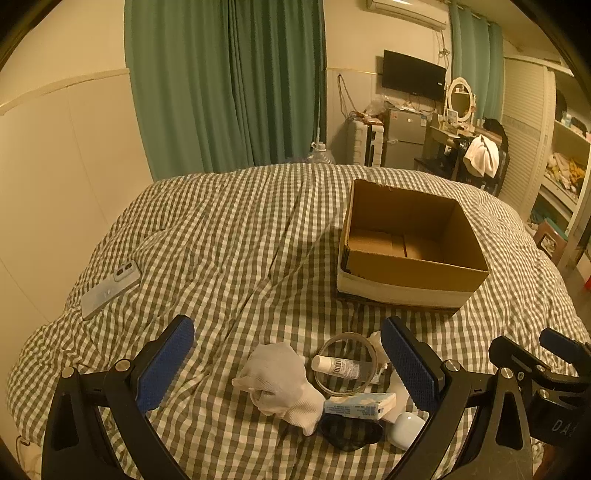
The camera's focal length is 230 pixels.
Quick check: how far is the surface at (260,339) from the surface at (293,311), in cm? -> 6.2 centimeters
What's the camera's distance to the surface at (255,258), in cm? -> 43.1 centimeters
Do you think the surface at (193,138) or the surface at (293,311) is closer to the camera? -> the surface at (293,311)
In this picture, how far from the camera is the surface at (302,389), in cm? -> 20.8 centimeters
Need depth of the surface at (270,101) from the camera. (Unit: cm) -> 198.0 centimeters
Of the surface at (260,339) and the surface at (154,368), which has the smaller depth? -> the surface at (154,368)
